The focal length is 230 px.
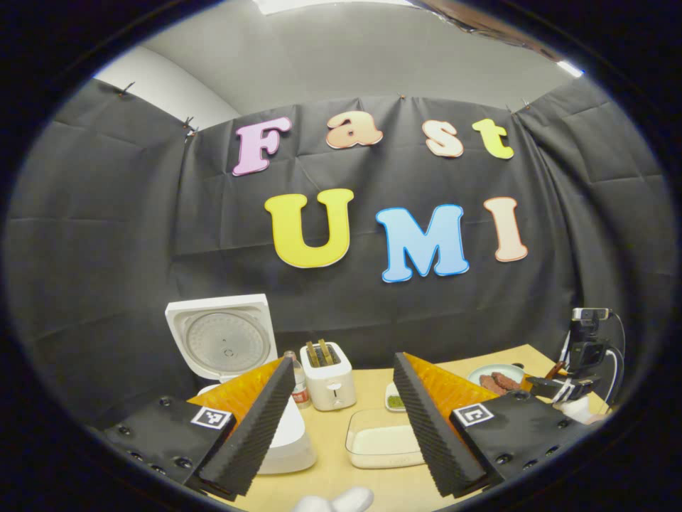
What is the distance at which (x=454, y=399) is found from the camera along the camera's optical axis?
0.079 m

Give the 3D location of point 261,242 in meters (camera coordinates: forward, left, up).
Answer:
(0.892, 0.325, 0.062)

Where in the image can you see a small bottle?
(296,390)

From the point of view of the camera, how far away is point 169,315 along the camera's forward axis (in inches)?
15.29

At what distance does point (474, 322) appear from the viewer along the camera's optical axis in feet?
2.669

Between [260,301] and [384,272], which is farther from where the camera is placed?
[384,272]

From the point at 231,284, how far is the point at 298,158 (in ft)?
2.242

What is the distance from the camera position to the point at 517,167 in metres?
0.788

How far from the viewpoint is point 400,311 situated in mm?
860

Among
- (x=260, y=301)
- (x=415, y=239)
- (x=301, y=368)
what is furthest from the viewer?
(x=415, y=239)

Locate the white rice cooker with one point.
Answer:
[292, 435]

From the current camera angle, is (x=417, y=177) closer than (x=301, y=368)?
No

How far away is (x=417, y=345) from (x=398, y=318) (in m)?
0.166

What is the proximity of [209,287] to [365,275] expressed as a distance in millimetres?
683

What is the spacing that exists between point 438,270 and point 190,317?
853 millimetres

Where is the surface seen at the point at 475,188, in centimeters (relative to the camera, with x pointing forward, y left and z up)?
(83.2, -59.1, 34.1)

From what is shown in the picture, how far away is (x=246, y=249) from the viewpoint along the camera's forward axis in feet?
2.916

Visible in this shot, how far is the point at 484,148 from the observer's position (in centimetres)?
82.4

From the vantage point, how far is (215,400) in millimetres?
79
